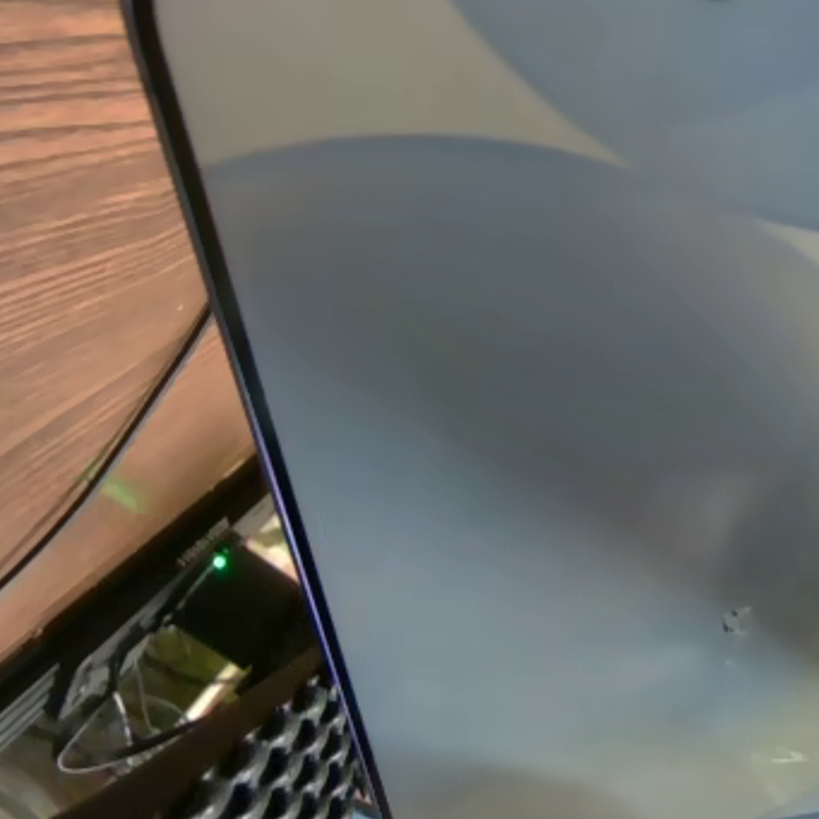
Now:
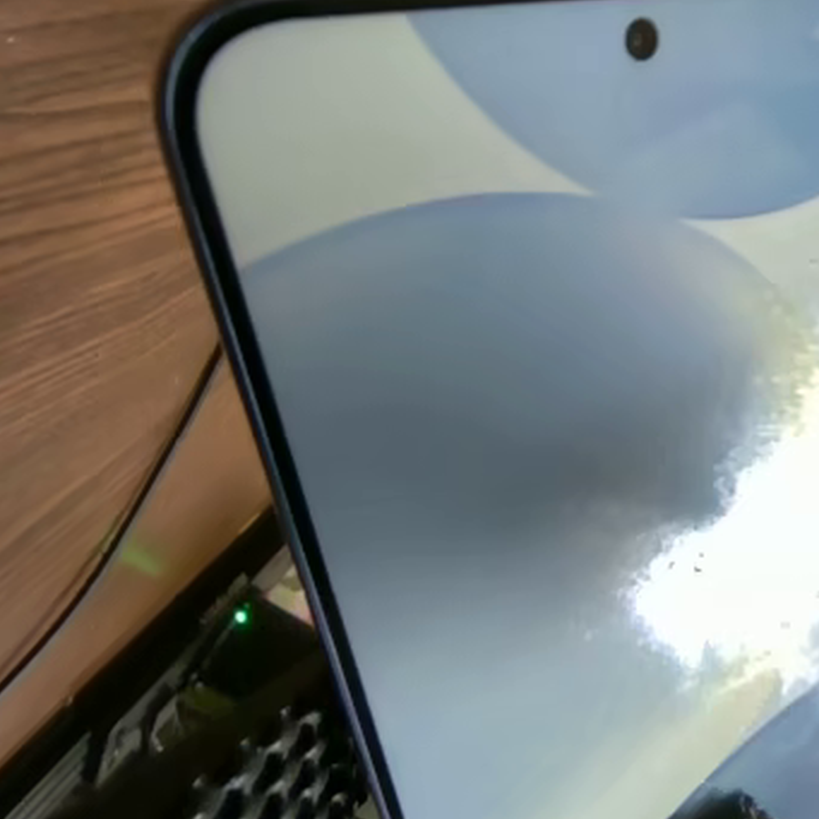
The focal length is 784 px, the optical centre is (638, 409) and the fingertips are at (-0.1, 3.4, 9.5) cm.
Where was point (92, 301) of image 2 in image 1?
[107, 211]
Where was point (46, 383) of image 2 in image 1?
[52, 292]
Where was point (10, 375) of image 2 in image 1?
[17, 279]
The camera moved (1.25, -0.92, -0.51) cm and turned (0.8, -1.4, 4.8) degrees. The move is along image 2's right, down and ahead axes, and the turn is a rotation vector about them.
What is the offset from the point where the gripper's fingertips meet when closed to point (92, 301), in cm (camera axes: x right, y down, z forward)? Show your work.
Match in image 1: (107, 211)
Lens distortion: small
Corrected for the turn = (107, 211) rotated by (-0.8, 1.4, -4.8) degrees = (122, 269)
Disparity in y = 269 - 301 = -32 px
Pixels from centre = 269 - 409 = -140 px
Depth = (focal length * move down - pixels from centre * move ahead) / disparity = (784 * (-0.92) - (-140) * (-0.51)) / (-32) = (-721.28 - 71.4) / (-32) = -792.68 / (-32) = 24.8 cm
Right of the camera: about -17.5 cm
Down from the camera: about -3.5 cm
From the fingertips = (right, down, depth) - fingertips = (-17.5, -3.5, 24.8) - (-0.1, 3.4, 9.5) = (-17.4, -6.9, 15.3) cm
Between the fingers? no
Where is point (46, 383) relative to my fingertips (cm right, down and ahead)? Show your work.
Match in image 1: (52, 292)
Lens distortion: small
Corrected for the turn = (52, 292) rotated by (-0.8, 1.4, -4.8) degrees = (75, 353)
Disparity in y = 353 - 383 = -30 px
Pixels from centre = 353 - 409 = -56 px
Depth = (focal length * move down - pixels from centre * move ahead) / disparity = (784 * (-0.92) - (-56) * (-0.51)) / (-30) = (-721.28 - 28.56) / (-30) = -749.84 / (-30) = 25.0 cm
Right of the camera: about -19.1 cm
Down from the camera: about -0.9 cm
From the fingertips = (right, down, depth) - fingertips = (-19.1, -0.9, 25.0) - (-0.1, 3.4, 9.5) = (-19.0, -4.3, 15.5) cm
Between the fingers? no
